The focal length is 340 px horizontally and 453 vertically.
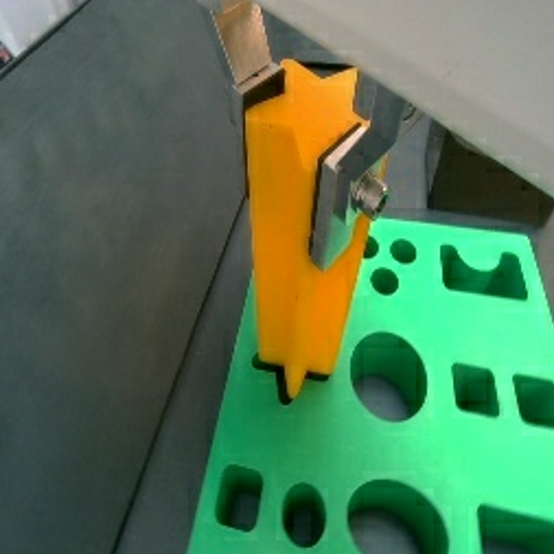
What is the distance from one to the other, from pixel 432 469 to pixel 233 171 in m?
0.304

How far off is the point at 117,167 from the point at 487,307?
1.045 ft

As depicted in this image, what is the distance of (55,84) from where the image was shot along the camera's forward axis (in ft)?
0.918

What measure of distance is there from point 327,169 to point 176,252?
23.2 cm

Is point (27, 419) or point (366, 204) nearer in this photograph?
point (366, 204)

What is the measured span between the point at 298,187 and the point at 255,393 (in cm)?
13.6

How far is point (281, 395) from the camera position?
24.5 centimetres

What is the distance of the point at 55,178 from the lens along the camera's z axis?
263 mm

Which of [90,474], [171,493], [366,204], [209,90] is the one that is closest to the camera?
[366,204]

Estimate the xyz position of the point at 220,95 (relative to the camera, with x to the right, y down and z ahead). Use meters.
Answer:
(-0.069, -0.166, 0.416)

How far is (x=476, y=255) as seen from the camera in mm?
288

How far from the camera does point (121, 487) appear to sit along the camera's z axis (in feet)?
0.816

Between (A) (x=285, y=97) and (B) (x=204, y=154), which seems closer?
(A) (x=285, y=97)

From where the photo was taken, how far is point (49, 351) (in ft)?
0.768

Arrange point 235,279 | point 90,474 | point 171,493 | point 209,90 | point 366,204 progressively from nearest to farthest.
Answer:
1. point 366,204
2. point 90,474
3. point 171,493
4. point 235,279
5. point 209,90

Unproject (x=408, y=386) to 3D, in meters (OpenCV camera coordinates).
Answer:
(0.102, 0.064, 0.267)

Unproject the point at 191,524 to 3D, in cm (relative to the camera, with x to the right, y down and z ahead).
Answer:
(-6.2, 13.6, 24.6)

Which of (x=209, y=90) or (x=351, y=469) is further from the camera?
(x=209, y=90)

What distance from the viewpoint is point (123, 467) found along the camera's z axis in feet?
0.828

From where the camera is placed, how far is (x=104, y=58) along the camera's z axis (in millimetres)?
317

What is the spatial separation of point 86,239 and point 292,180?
0.205 metres

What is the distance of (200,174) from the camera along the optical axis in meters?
0.368

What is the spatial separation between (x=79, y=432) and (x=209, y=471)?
0.325ft
